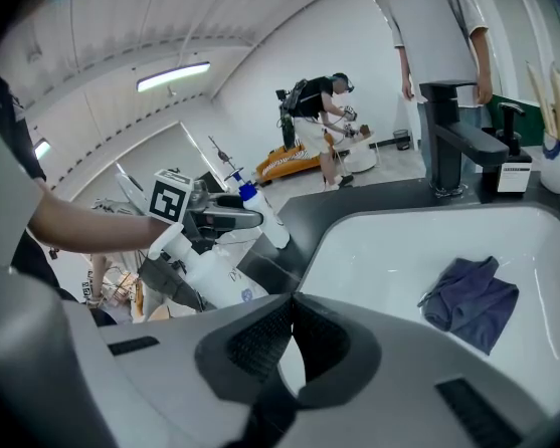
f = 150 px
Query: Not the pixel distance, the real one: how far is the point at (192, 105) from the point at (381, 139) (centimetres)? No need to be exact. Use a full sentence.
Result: A string stretched from the point at (192, 105) to the point at (381, 139) would measure 423 centimetres.
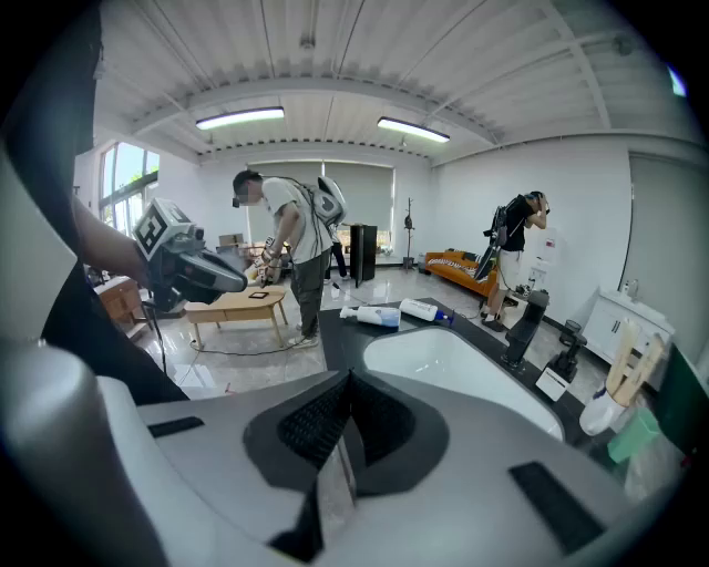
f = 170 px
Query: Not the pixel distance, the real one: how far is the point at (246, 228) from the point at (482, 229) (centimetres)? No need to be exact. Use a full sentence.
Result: A string stretched from the point at (246, 228) to the point at (482, 229) would measure 488 centimetres.
